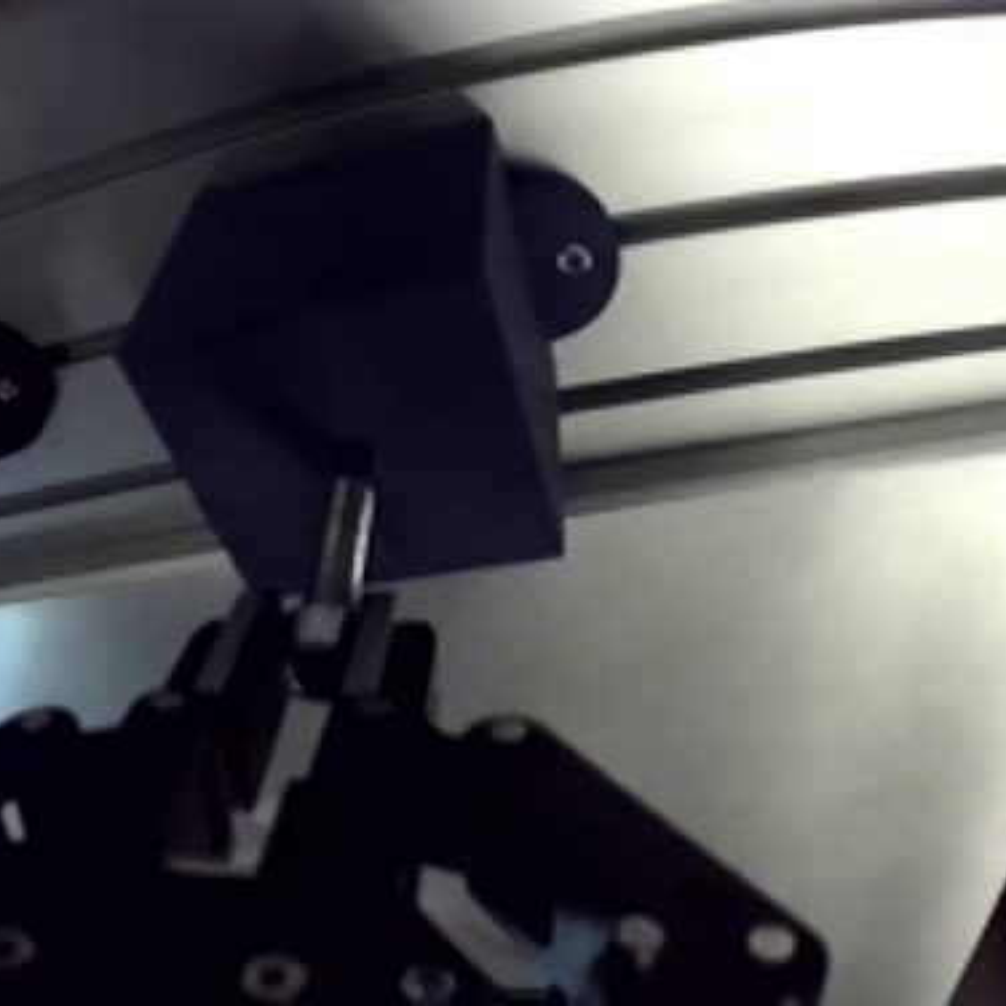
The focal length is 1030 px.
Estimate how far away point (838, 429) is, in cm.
28.7
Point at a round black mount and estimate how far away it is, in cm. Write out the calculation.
Location: (557, 244)
Endpoints: (549, 166), (588, 322)
Apparent size = sqrt((588 - 549)^2 + (322 - 166)^2) = 161 px
Physical size ≈ 3.9 cm
Depth = focal length * physical size / apparent size = 1030 * 3.9 / 161 = 25.0 cm
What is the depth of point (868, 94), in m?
0.214
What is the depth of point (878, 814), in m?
0.425
